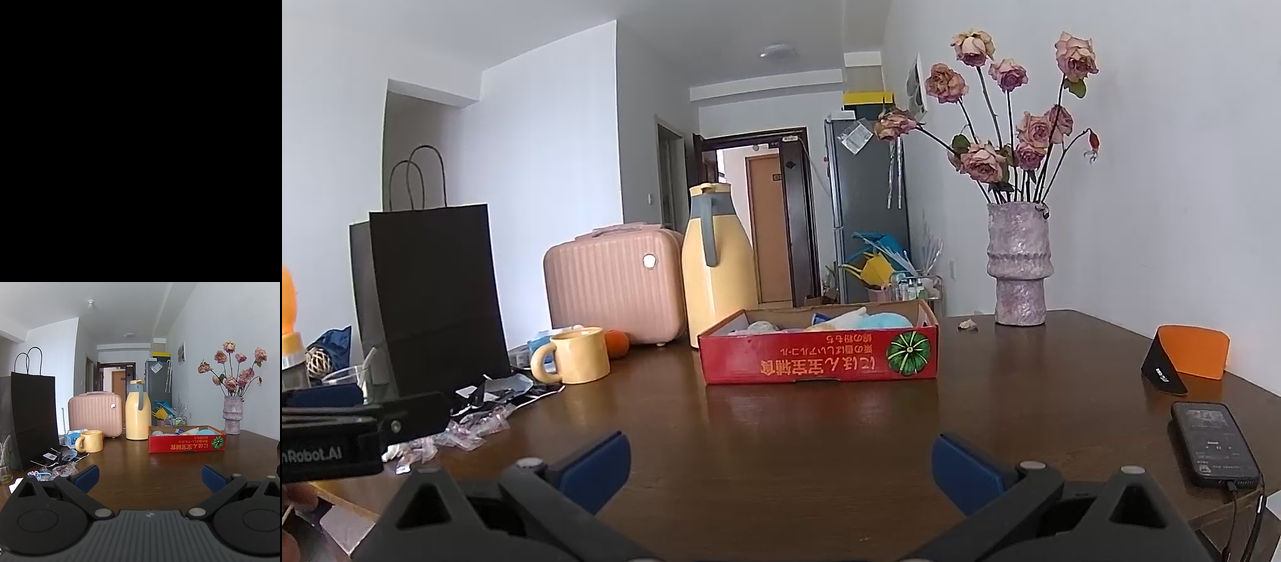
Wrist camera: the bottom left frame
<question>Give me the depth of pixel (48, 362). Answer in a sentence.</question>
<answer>It's about 9.1 ft away.</answer>
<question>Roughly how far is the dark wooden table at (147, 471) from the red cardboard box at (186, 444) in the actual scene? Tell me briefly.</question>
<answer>Close to 0.7 ft.</answer>
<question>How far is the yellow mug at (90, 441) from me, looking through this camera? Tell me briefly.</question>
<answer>Depth: 2.1 ft.</answer>
